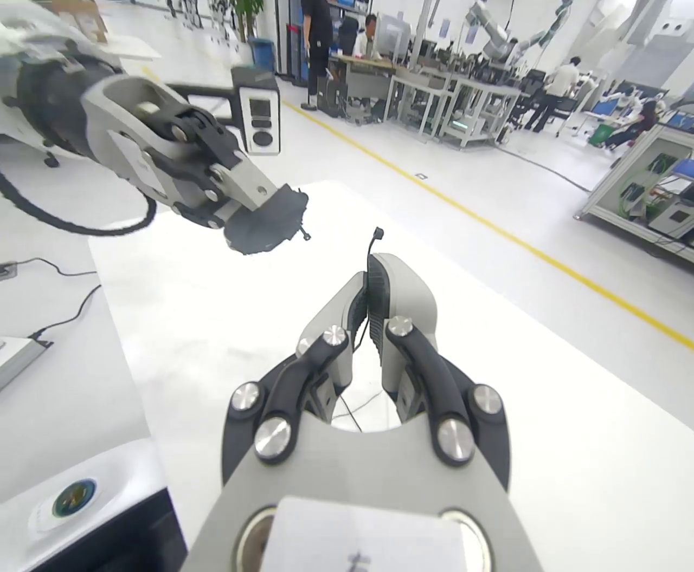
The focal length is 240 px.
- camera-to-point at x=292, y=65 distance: 12.6 ft
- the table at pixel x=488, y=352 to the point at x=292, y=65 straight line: 16.4 ft
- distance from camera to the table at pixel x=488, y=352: 1.4 ft
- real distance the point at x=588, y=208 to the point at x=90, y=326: 13.0 ft
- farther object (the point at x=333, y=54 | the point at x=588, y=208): The point at x=333, y=54
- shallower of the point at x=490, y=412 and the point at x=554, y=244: The point at x=490, y=412
